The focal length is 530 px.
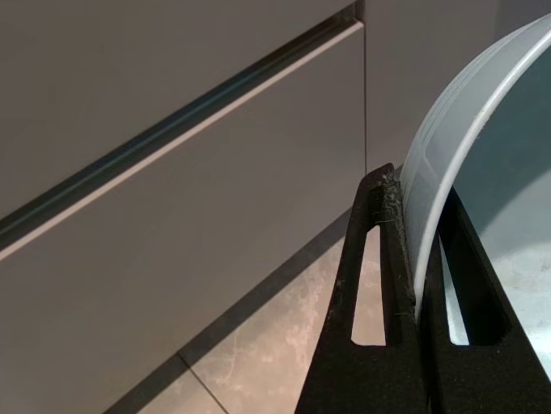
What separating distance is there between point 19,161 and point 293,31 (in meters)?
0.267

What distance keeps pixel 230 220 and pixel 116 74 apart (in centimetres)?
24.3

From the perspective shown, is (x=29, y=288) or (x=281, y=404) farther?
(x=281, y=404)

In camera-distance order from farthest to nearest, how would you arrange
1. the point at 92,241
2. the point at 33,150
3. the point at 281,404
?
the point at 281,404 > the point at 92,241 > the point at 33,150

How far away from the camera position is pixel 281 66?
545 millimetres

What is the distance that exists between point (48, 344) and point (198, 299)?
18.1 centimetres

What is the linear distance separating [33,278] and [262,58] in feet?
0.951

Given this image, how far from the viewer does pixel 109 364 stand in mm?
627

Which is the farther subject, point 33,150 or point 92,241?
point 92,241

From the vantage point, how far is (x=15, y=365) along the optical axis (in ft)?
1.735

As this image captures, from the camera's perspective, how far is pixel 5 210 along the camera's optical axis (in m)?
0.430

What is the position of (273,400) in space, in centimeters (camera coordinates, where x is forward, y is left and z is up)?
(76.4, 0.0, -27.9)

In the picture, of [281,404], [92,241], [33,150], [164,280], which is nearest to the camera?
[33,150]

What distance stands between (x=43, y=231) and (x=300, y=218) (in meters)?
0.346

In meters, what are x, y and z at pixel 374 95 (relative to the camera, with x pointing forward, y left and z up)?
(0.682, -0.131, 0.147)

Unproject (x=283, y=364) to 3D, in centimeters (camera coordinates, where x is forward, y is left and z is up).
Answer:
(78.6, -1.4, -23.5)

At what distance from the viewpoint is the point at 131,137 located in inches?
18.55

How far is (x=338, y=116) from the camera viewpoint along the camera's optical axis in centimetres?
65.4

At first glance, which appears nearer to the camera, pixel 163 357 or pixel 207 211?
pixel 207 211

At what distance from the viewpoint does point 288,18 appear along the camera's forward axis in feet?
1.662

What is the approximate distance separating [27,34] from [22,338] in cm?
28.0

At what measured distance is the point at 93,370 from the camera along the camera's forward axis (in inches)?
24.20

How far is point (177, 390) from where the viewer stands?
2.618 ft
